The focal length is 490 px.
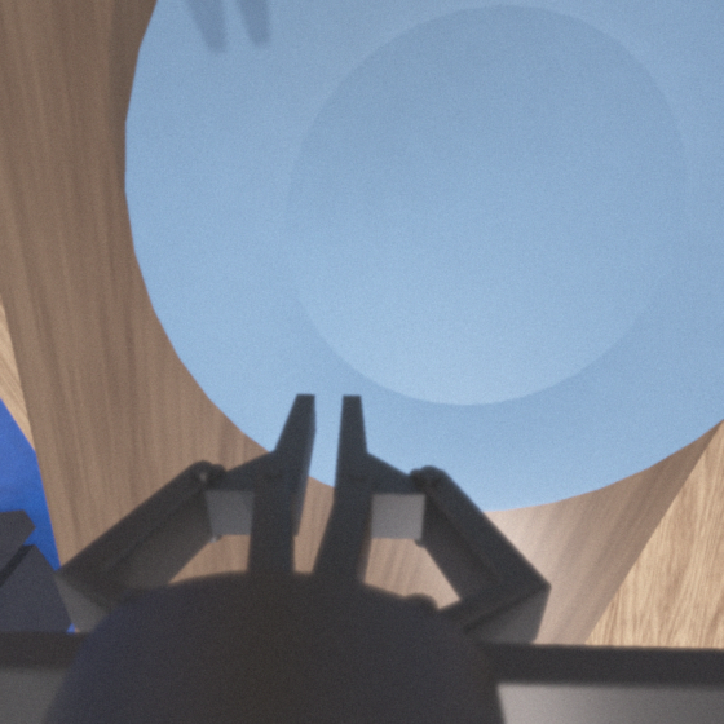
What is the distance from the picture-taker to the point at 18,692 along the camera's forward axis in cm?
6.9

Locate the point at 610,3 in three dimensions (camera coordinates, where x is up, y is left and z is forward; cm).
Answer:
(10.9, -7.6, 15.0)

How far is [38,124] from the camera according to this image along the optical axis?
180mm

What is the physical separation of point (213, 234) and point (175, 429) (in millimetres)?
108

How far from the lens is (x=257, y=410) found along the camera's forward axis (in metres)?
0.22

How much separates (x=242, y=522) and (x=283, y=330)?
0.11 meters

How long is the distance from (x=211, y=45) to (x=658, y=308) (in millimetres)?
187

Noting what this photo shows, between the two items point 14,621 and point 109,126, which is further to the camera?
point 14,621

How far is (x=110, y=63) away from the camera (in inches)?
6.68

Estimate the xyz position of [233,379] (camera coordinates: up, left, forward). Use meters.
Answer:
(-0.008, 0.055, 0.212)

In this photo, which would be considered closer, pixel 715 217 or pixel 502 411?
pixel 715 217

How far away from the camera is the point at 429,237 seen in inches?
7.43

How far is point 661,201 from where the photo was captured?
0.585 ft

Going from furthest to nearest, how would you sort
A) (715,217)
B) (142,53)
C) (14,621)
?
(14,621), (715,217), (142,53)

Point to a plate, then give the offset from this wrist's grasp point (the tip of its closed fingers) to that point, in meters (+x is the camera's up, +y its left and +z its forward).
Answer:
(442,226), offset (0.066, -0.040, 0.049)

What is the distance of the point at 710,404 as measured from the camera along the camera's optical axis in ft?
0.67

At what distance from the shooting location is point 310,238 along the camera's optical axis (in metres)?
0.19

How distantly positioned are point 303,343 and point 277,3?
4.64 inches
